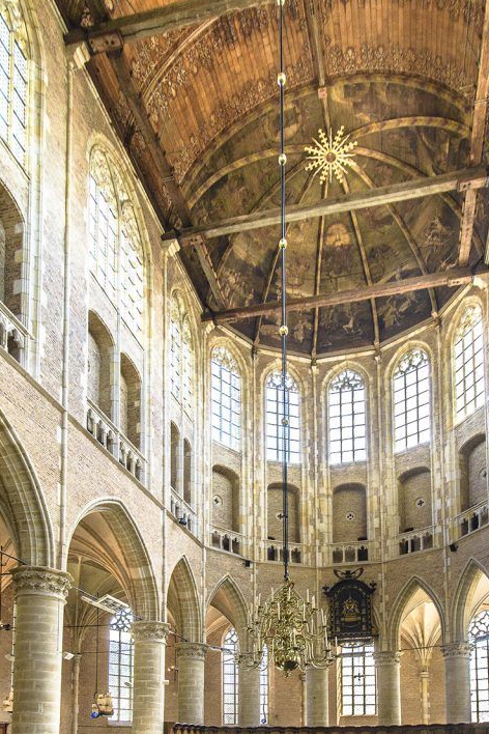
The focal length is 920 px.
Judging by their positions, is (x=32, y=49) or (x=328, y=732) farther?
(x=328, y=732)

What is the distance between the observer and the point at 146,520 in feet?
81.6

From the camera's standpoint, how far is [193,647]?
2949 centimetres

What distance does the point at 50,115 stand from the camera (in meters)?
20.4

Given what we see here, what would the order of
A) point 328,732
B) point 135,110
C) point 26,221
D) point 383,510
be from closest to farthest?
point 26,221 → point 135,110 → point 328,732 → point 383,510

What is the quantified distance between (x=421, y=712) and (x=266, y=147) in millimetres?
22775

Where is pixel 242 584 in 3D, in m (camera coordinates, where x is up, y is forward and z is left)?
(-7.99, 33.65, 0.06)

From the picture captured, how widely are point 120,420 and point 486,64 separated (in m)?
12.7

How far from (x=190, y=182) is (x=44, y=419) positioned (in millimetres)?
13656

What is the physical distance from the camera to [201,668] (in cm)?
2990

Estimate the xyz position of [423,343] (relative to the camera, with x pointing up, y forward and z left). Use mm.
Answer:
(908, 35597, -6969)

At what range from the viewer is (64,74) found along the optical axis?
21490mm

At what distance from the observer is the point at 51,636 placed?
17.5 metres

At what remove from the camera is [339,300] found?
32.4 metres

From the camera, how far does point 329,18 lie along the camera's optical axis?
27.7 metres

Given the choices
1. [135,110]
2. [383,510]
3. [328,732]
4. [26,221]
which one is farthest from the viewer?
[383,510]

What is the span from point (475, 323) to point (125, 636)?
57.5 ft

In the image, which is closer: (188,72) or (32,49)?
(32,49)

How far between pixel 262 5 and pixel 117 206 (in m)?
7.29

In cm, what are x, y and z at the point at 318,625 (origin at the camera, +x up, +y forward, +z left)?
(-542, 1908, -155)

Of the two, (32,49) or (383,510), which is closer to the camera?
(32,49)

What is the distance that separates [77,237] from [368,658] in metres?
23.2

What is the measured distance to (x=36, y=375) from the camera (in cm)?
1813
